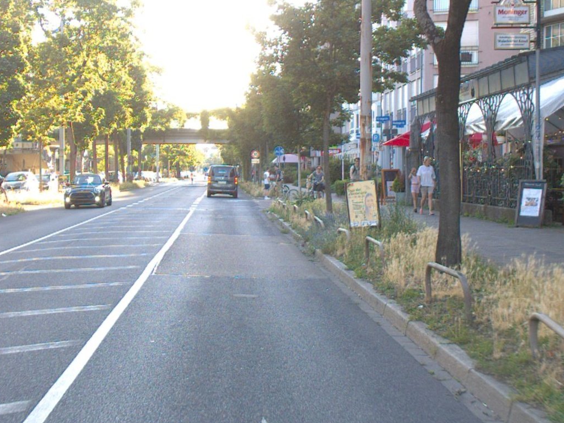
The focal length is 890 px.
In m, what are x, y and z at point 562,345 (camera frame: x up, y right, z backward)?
(-0.95, 2.08, -6.77)

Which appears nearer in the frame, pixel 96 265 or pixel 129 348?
pixel 129 348

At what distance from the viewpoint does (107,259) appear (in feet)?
51.1

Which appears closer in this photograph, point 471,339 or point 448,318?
point 471,339

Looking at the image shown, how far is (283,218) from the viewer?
28565 mm

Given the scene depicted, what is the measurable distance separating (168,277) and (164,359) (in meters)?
5.82

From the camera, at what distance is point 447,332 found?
8.14 m

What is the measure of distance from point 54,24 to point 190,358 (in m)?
50.6

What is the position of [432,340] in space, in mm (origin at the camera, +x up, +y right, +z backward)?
(-1097, 1339, -8057)

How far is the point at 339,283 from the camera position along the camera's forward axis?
1323cm

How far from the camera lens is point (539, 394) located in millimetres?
5807

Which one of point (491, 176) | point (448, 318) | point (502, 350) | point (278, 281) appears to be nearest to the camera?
point (502, 350)

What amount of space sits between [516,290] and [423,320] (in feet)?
3.34

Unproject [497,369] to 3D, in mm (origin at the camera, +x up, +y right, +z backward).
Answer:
(-1092, 1571, -6611)

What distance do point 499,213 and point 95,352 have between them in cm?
1622

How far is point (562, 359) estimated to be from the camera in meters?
6.38

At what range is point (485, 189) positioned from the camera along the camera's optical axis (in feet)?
78.4

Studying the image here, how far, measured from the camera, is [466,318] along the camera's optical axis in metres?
8.24

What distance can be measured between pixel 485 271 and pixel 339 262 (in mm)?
4033

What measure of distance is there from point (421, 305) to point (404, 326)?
18.8 inches

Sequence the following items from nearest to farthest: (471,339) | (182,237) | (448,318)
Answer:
(471,339) < (448,318) < (182,237)

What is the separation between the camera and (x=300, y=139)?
32.1 meters

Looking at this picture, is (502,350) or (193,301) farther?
(193,301)
